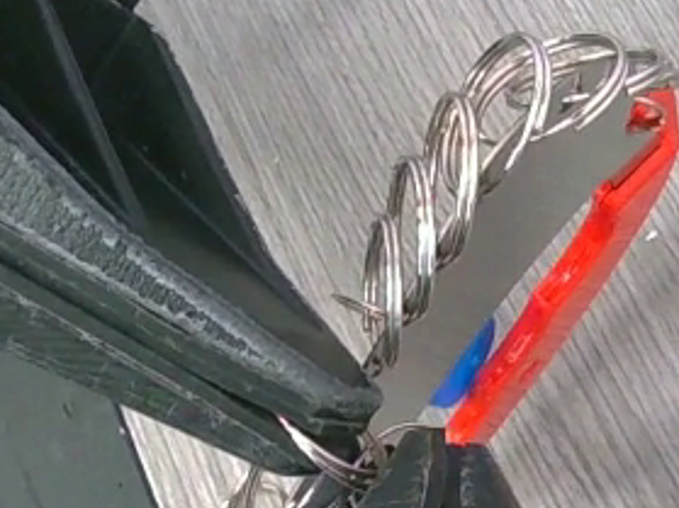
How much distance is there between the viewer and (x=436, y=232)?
0.437 ft

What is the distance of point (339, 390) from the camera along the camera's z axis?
121 millimetres

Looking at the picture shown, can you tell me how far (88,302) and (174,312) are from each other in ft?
0.033

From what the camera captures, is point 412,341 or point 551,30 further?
point 551,30

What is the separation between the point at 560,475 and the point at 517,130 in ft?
0.487

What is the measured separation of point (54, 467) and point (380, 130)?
0.498 feet

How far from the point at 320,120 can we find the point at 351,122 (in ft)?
0.036

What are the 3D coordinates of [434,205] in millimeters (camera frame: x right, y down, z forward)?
(13, -7, 132)

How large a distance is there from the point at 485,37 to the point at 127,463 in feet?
0.566

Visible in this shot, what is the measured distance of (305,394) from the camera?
4.72 inches

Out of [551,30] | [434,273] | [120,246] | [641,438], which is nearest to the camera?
[120,246]

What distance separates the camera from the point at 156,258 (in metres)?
0.116

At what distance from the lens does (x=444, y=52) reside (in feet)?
0.963

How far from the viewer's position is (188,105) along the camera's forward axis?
0.156 meters

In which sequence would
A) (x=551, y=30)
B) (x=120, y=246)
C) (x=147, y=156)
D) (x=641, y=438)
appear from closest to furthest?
(x=120, y=246), (x=147, y=156), (x=641, y=438), (x=551, y=30)

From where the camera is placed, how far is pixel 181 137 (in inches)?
6.07

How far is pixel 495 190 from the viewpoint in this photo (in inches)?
5.20

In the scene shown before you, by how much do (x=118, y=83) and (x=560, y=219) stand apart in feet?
0.242

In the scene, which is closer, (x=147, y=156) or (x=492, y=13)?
(x=147, y=156)

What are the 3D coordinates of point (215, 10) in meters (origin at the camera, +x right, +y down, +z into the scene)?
(-0.040, -0.079, 0.330)

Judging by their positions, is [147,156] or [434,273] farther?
[147,156]

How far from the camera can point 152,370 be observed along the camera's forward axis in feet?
0.390

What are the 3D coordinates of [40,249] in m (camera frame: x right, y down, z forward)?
(-0.034, 0.000, 0.114)
